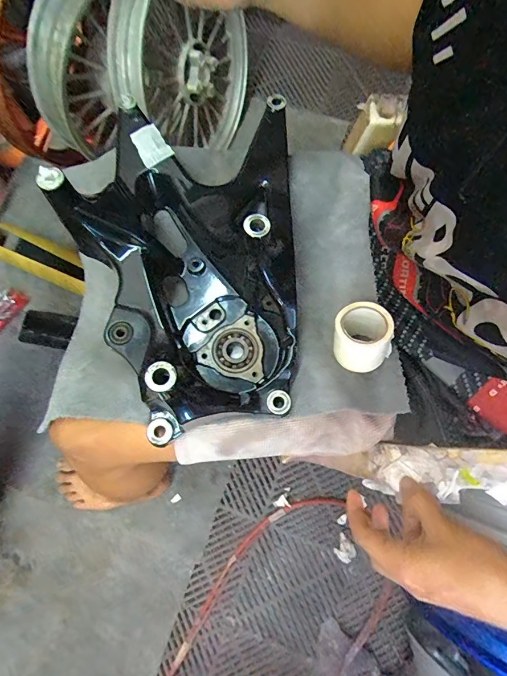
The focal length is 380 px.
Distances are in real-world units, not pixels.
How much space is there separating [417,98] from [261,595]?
0.837 m

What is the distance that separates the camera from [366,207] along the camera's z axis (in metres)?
0.412

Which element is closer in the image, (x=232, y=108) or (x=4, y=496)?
(x=4, y=496)

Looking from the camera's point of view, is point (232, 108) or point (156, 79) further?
point (232, 108)

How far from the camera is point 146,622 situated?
74.4 cm

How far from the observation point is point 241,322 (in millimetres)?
398

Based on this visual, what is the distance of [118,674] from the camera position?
2.333ft

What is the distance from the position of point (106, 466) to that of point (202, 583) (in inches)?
19.95

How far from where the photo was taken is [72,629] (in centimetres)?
74.6

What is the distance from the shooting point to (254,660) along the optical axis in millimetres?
724

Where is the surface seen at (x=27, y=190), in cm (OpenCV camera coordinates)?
(-53.7, -35.2, 90.4)

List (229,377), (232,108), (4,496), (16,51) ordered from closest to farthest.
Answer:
(229,377) < (16,51) < (4,496) < (232,108)

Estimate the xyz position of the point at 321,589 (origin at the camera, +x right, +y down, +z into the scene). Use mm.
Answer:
(134, 496, 749)

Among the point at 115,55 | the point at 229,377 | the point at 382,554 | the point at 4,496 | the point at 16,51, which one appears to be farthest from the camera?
the point at 4,496

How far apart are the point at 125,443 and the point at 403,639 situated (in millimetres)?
716

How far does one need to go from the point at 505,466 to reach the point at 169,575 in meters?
0.674

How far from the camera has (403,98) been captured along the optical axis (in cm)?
45.0

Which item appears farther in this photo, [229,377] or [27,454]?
[27,454]

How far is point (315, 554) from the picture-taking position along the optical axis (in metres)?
0.765

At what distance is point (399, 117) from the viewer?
0.457m

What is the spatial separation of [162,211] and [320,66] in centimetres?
77.7

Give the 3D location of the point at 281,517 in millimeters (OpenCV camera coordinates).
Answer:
(57, 368, 781)

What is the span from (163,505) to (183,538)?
0.250 ft
